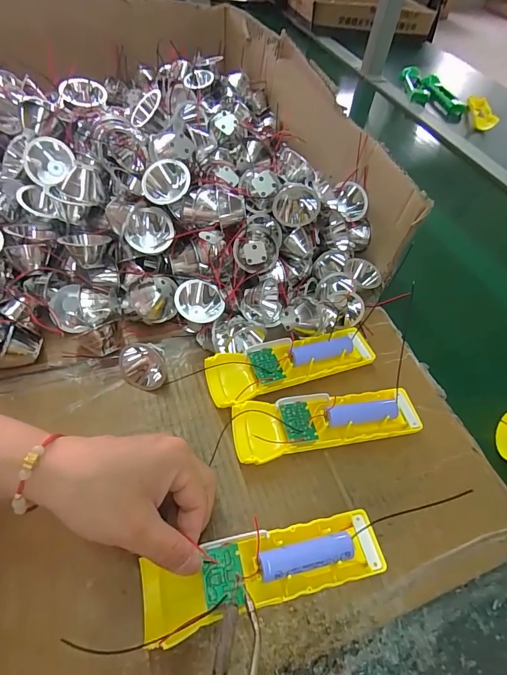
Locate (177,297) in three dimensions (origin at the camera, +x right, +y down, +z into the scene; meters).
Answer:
(-0.066, -0.035, 0.339)

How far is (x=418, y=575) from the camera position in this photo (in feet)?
0.88

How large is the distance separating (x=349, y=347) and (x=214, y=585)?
0.22 m

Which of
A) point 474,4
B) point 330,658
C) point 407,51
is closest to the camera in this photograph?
point 330,658

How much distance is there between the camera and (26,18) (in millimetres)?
540

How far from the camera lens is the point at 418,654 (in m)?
0.25

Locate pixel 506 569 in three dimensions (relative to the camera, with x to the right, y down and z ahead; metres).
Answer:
(0.185, 0.169, 0.274)

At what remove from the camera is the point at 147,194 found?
342 mm

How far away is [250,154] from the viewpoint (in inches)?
14.80

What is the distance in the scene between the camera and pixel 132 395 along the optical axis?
34.0 centimetres

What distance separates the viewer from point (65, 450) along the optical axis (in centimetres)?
22.3

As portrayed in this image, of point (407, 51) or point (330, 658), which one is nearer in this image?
point (330, 658)

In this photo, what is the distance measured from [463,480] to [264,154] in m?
0.34

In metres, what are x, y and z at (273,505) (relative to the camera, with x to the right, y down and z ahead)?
(0.016, 0.130, 0.297)

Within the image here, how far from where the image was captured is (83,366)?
0.35 meters

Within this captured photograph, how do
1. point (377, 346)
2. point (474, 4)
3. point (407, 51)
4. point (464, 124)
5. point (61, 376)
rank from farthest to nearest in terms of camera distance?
1. point (474, 4)
2. point (407, 51)
3. point (464, 124)
4. point (377, 346)
5. point (61, 376)

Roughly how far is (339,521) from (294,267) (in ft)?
0.79

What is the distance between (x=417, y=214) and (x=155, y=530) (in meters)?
0.33

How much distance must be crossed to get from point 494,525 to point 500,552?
1.8 cm

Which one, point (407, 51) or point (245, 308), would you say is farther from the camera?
point (407, 51)

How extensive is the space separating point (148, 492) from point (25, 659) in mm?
125

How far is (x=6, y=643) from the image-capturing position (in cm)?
23.5

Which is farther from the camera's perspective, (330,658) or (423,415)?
(423,415)
